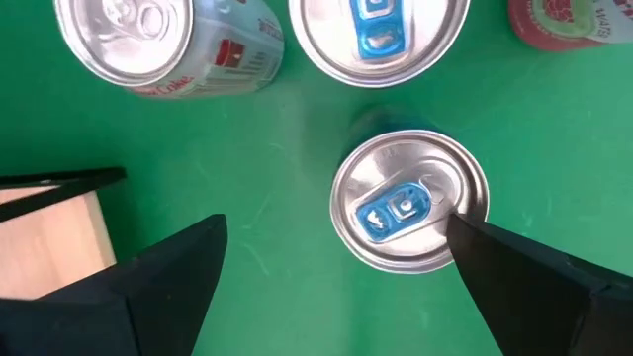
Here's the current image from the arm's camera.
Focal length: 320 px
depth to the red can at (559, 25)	0.164 m
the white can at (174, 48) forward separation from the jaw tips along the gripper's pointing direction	0.030 m
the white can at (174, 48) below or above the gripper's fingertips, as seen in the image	above
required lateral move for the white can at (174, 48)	left
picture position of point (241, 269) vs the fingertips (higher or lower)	lower
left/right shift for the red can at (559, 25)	0.114 m to the right
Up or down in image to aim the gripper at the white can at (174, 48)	up
